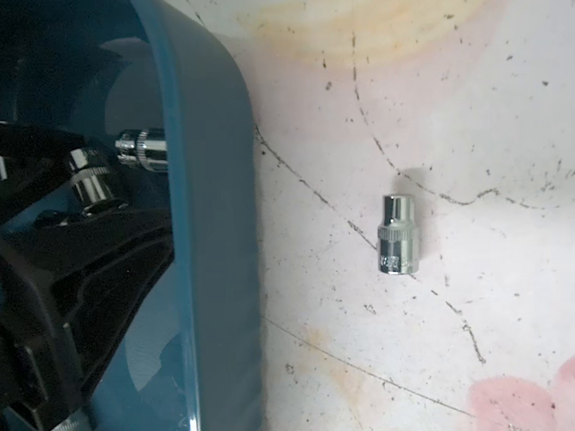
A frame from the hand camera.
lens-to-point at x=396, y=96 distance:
6.7 in
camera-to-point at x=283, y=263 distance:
7.9 in
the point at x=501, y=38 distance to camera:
6.0 in
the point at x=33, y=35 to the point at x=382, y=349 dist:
8.2 in
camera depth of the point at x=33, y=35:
9.3 in
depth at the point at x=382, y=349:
7.2 in
